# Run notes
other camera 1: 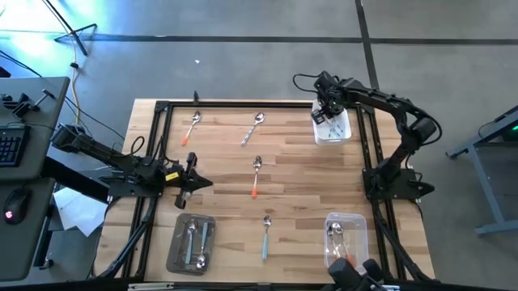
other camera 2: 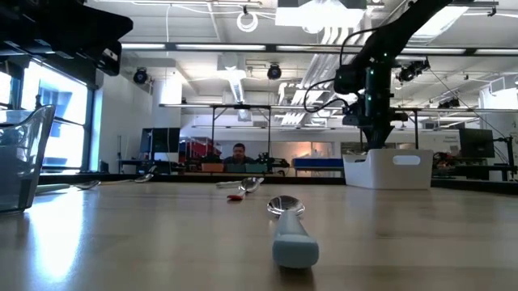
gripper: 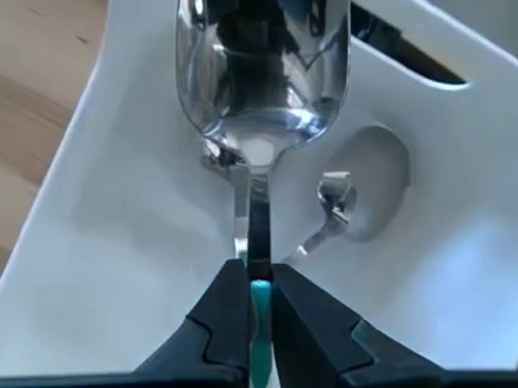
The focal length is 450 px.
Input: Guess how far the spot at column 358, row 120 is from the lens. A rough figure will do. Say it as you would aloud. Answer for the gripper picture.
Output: One hundred seventy-nine millimetres.
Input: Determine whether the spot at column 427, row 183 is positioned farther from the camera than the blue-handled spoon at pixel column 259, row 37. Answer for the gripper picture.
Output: Yes.
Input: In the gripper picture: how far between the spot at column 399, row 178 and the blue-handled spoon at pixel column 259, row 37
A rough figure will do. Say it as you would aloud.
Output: One hundred nine millimetres.
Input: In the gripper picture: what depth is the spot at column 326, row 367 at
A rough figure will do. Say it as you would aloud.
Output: Sixty-four millimetres.
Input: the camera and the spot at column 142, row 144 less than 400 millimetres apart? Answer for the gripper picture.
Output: Yes.
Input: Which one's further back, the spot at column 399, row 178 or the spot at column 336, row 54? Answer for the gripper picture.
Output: The spot at column 399, row 178.
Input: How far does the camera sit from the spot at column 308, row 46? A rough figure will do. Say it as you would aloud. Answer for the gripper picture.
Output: Ninety-eight millimetres.
